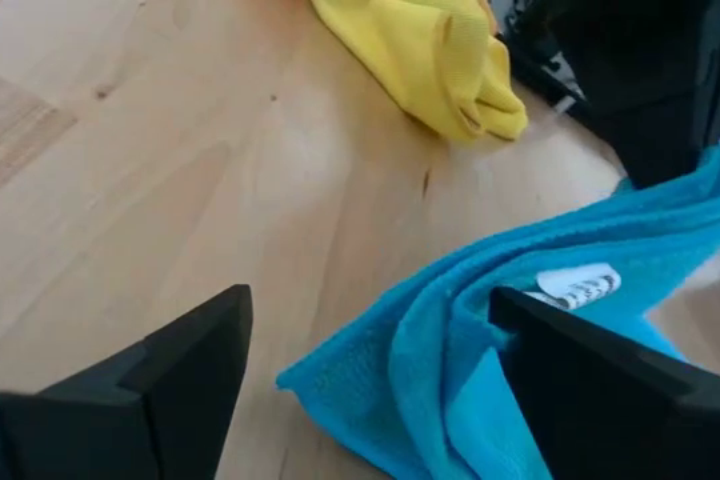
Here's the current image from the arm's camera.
Self-check: in my camera frame, up or down to aim at the towel at column 424, row 44? Tell me briefly. Answer: Up, in the camera frame.
Find: distance between gripper tips and the small white sewn-in care tag at column 576, row 286. In m, please. Tell me briefly. Answer: 0.053 m, roughly.
For the towel at column 424, row 44, what's the left/right correction for the gripper? In m, please. Tell me briefly. Answer: About 0.045 m to the right.
